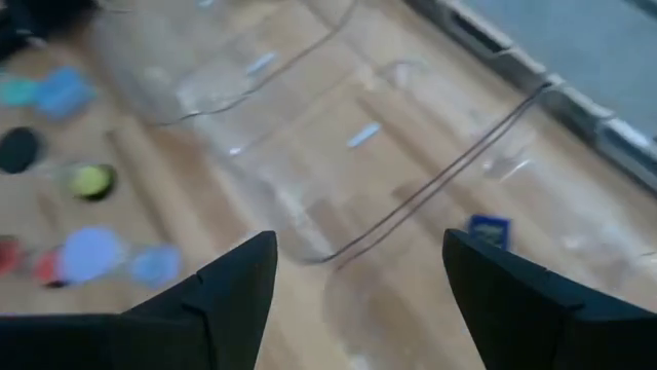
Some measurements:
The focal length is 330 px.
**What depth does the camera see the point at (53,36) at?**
48.2 cm

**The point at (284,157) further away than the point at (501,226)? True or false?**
true

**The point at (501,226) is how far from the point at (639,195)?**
13.8 cm

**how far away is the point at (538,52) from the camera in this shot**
35.4 cm

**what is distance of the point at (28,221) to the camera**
38.7 cm

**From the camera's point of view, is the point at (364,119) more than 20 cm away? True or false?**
true

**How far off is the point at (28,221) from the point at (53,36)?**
28.2 cm

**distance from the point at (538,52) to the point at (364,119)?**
19.9 cm

